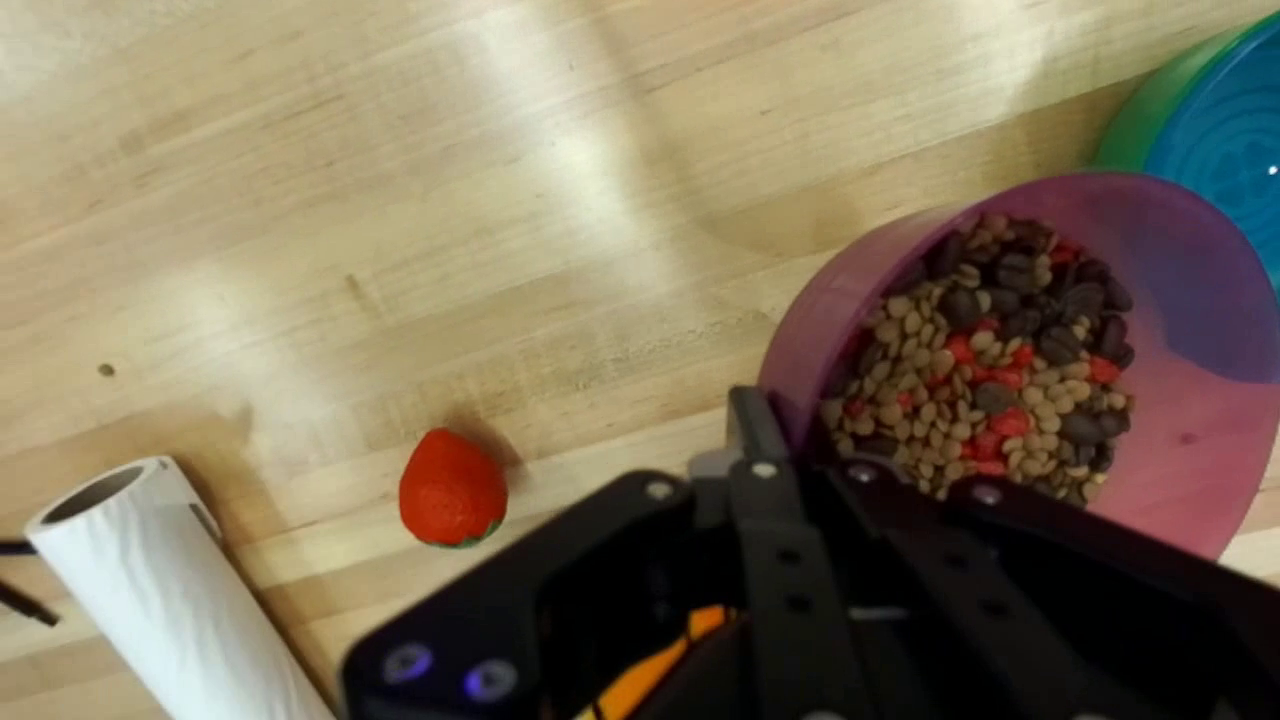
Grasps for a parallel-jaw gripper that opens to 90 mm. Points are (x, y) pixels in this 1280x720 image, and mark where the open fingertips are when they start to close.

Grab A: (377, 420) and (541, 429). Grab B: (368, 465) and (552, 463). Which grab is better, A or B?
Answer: B

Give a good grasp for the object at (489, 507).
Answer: [[393, 437], [536, 502]]

